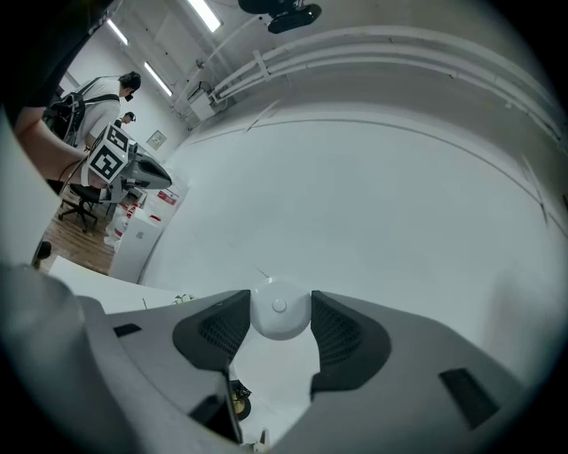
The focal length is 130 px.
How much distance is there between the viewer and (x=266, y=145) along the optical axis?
0.88 meters

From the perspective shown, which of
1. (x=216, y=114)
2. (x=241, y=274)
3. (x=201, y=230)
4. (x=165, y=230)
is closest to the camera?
(x=241, y=274)

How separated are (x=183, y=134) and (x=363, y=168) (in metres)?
5.65

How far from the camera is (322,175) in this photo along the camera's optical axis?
58.6 centimetres

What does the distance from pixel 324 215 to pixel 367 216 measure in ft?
0.53

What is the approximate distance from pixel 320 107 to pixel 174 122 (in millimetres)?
5762

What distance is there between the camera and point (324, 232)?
47.7 cm

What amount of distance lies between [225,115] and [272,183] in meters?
2.27

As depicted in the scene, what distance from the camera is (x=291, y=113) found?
100.5 cm

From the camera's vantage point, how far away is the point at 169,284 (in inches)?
27.49

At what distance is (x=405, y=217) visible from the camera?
384mm

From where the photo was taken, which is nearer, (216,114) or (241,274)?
(241,274)

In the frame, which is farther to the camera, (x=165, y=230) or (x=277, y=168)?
(x=165, y=230)

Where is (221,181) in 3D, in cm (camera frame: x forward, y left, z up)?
(90.2, 45.1, 32.2)

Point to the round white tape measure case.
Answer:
(280, 311)

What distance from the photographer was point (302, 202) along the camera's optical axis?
565 millimetres

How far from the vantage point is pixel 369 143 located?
0.56m

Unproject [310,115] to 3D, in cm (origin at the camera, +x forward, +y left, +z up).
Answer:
(87.1, -21.1, 86.3)
